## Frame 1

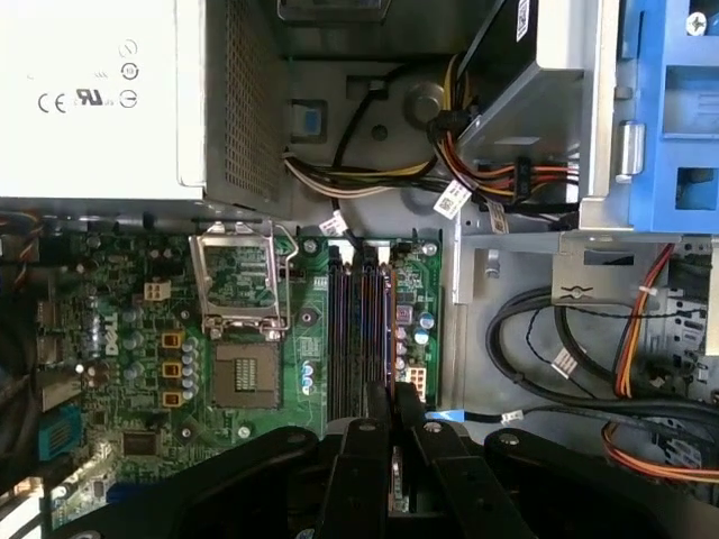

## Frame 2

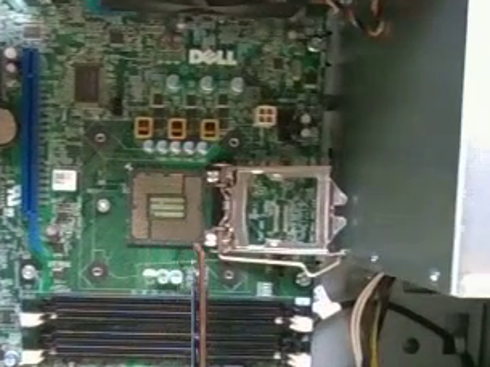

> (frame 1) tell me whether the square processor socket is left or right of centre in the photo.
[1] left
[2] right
[1]
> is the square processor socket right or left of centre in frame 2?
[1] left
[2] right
[1]
